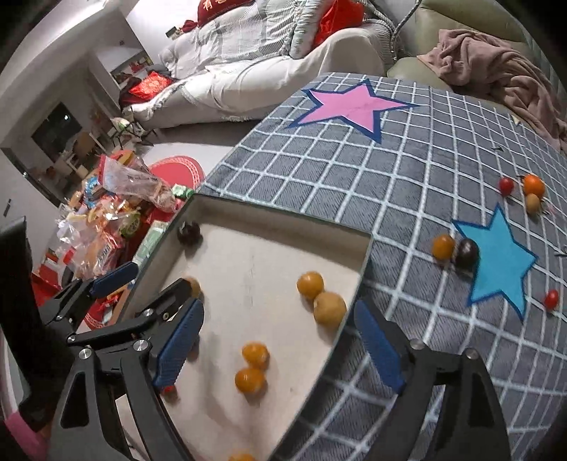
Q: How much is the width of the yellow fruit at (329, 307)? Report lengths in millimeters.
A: 24 mm wide.
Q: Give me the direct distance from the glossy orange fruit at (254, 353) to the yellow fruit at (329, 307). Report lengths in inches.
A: Roughly 2.6 in.
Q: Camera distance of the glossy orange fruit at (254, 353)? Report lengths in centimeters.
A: 15.3 cm.
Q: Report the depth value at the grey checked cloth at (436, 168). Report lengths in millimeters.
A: Roughly 202 mm.
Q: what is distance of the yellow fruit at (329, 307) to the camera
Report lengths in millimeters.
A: I'd estimate 149 mm.
